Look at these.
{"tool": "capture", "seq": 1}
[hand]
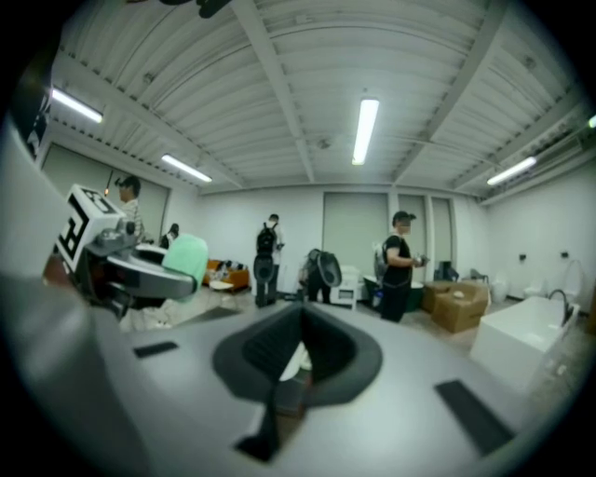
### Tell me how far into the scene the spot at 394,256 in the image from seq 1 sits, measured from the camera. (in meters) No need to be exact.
around 1.3 metres

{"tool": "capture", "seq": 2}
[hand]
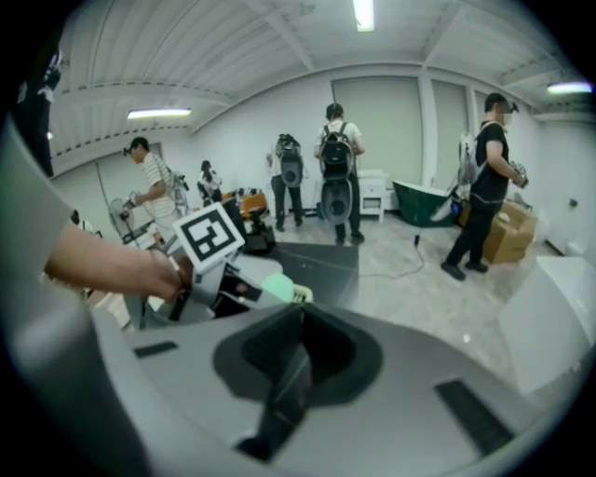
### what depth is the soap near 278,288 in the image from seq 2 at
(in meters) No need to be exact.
around 0.2 metres

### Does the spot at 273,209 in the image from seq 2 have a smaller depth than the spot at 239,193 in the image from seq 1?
yes

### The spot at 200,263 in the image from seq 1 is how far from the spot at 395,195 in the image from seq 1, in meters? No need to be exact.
around 3.8 metres

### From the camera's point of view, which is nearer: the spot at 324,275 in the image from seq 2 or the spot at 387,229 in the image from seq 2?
the spot at 324,275 in the image from seq 2

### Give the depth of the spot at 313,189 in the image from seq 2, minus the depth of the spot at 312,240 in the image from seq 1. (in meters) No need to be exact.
-0.4 metres

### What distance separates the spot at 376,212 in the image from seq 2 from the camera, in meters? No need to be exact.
around 2.2 metres

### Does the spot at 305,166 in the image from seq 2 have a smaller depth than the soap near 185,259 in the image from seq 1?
no

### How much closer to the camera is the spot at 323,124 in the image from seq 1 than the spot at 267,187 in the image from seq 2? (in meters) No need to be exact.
1.5 metres

